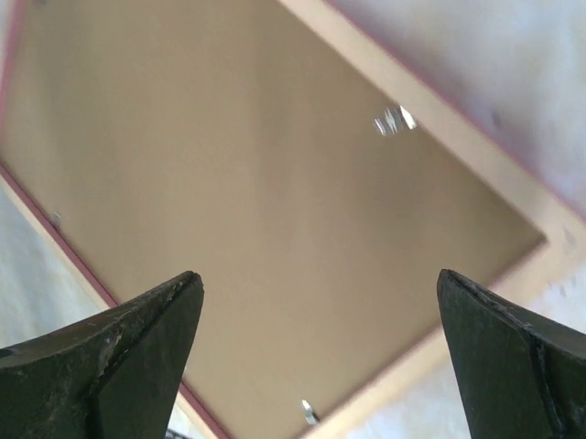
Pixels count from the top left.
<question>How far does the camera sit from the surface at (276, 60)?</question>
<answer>244 mm.</answer>
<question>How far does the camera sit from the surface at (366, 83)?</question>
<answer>217 mm.</answer>
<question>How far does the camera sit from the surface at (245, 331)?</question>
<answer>317 mm.</answer>
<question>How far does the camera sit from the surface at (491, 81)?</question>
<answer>183 mm.</answer>
